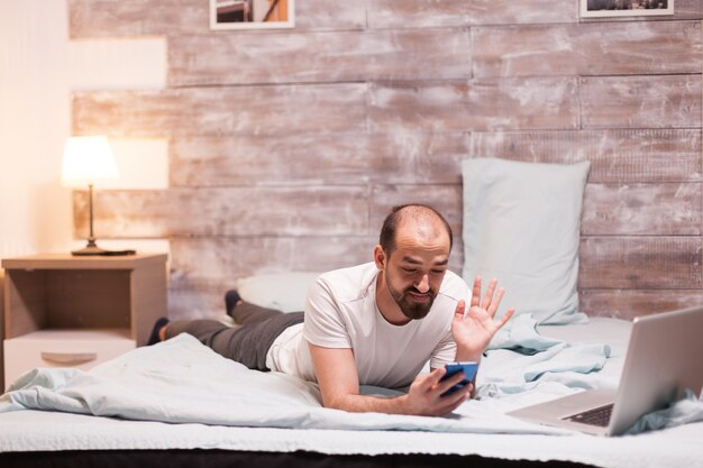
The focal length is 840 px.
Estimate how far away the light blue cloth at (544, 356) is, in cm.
220.9
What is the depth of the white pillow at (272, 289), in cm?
300.2
